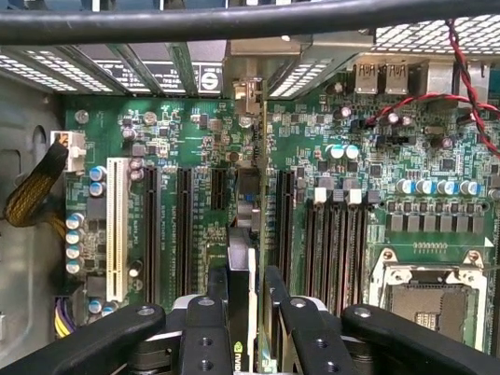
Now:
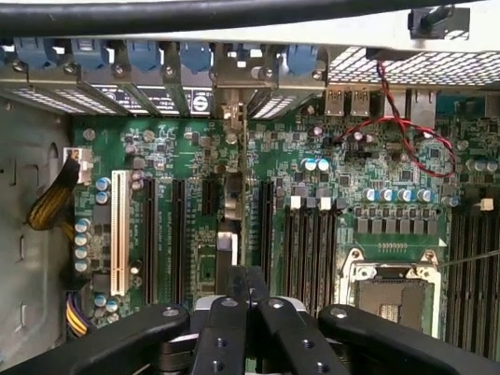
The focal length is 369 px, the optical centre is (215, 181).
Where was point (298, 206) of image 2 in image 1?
[323, 200]
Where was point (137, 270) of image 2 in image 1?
[137, 273]
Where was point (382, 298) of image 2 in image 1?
[418, 306]
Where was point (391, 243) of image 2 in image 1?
[428, 243]
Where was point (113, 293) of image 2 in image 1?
[109, 298]
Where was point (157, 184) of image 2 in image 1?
[159, 173]
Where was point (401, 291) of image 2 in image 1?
[440, 298]
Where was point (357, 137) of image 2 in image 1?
[392, 119]
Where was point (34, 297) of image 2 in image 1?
[16, 304]
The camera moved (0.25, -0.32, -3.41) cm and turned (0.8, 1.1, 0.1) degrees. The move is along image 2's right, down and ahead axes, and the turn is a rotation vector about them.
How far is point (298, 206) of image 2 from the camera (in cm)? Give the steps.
In image 1: (323, 200)
Lens distortion: small
Corrected for the turn = (323, 200) rotated by (-0.8, -1.1, -0.1) degrees = (315, 205)
Parallax in x = 315 - 298 = 17 px
Pixels from centre = 315 - 215 = 100 px
Depth = (focal length · move right - pixels from centre · move ahead) / parallax = (369 · 0.25 - 100 · (-3.41)) / 17 = (92.25 - (-341)) / 17 = 433.25 / 17 = 25.5 cm
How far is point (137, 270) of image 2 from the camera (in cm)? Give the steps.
In image 1: (137, 273)
Lens distortion: small
Corrected for the turn = (137, 273) rotated by (-0.8, -1.1, -0.1) degrees = (129, 279)
Parallax in y = 279 - 270 = 9 px, too small to triangulate
Depth by eye ≈ 25.5 cm
